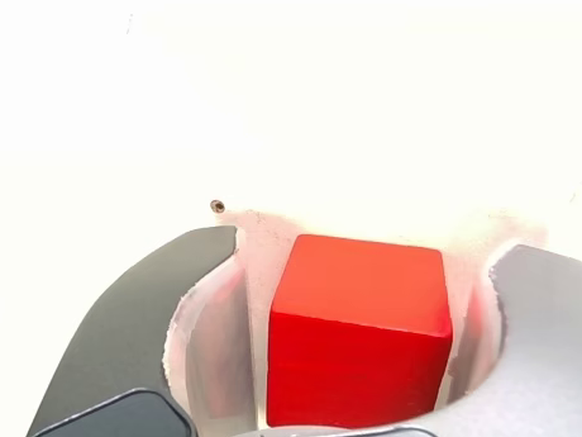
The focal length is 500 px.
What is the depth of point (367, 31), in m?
0.113
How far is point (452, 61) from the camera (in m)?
0.111
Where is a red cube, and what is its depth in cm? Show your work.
Pixel: (359, 328)
Edge pixels: (268, 329), (452, 335)
Size in the image = √((452 − 268)² + (335 − 329)²) = 184 px
Real size ≈ 3.9 cm
Depth = focal length × real size / size in the image = 500 × 3.9 / 184 = 10.6 cm
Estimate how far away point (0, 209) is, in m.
0.171
